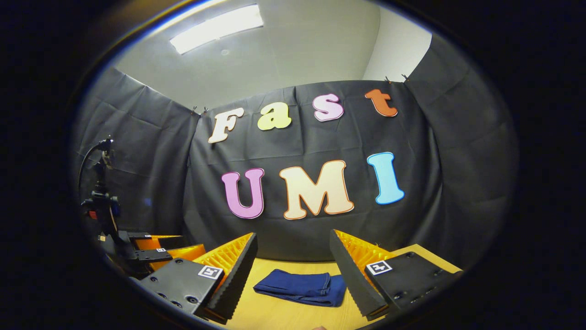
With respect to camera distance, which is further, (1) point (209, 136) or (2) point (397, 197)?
(1) point (209, 136)

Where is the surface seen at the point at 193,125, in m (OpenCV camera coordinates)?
(-0.855, -0.420, 0.985)

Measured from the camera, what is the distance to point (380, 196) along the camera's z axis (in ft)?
1.966

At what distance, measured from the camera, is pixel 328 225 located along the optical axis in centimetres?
62.8

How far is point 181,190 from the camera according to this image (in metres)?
0.851

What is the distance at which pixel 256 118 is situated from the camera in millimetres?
877

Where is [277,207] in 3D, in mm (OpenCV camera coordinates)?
(-81, 223, 707)

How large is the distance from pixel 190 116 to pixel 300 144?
1017mm

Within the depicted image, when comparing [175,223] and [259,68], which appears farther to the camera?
[259,68]

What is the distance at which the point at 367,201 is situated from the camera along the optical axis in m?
0.608

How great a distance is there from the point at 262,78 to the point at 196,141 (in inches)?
49.77

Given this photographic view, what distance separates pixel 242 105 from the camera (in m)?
0.946

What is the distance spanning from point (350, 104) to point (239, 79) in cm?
153.9

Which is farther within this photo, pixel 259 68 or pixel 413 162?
pixel 259 68

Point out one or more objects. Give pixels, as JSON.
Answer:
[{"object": "folded jeans", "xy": [301, 286]}]

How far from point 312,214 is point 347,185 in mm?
228

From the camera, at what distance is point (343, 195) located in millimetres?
641

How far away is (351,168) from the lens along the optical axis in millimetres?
668
